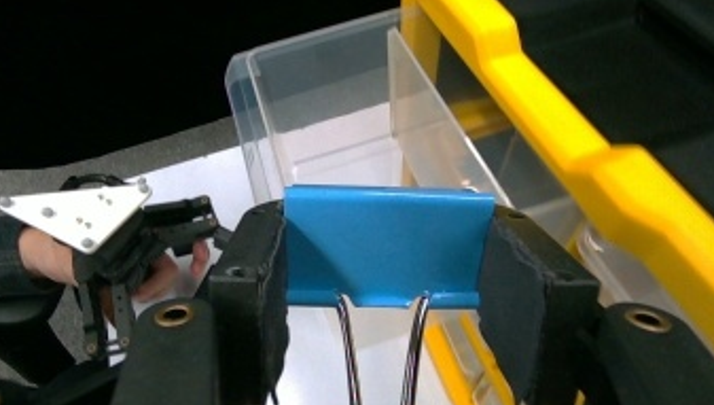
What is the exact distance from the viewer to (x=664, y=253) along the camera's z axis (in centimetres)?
12.2

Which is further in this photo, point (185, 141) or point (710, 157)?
point (185, 141)

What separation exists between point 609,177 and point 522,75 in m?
0.052

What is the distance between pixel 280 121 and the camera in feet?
0.759

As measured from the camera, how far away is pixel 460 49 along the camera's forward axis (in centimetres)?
18.2

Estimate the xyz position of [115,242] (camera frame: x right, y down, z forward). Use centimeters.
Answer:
(-17.9, 3.0, 33.3)

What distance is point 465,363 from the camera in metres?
0.339

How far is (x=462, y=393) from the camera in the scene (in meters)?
0.373

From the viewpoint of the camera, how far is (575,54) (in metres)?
0.169

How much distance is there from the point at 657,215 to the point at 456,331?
0.735ft

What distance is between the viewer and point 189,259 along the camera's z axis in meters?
0.449

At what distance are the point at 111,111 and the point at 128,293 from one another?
3.226ft

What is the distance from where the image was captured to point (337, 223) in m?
0.083

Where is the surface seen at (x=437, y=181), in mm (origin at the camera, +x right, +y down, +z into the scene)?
(38, -10, 222)

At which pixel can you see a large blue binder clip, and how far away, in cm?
(386, 242), 8.4 cm

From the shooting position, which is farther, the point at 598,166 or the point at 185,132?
the point at 185,132

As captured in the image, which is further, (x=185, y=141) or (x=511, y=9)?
(x=185, y=141)
